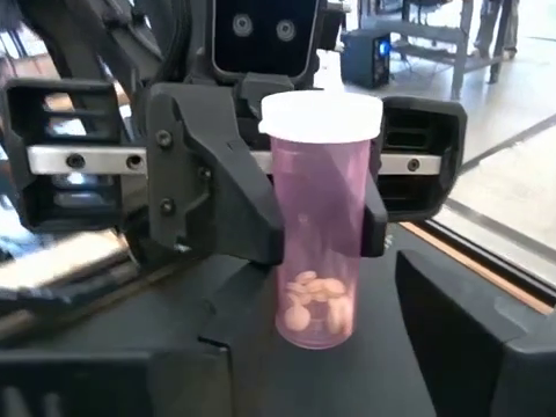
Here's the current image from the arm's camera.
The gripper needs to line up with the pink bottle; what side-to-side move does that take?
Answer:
Left 0.8 cm
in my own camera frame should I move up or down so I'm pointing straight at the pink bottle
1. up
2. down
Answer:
1.
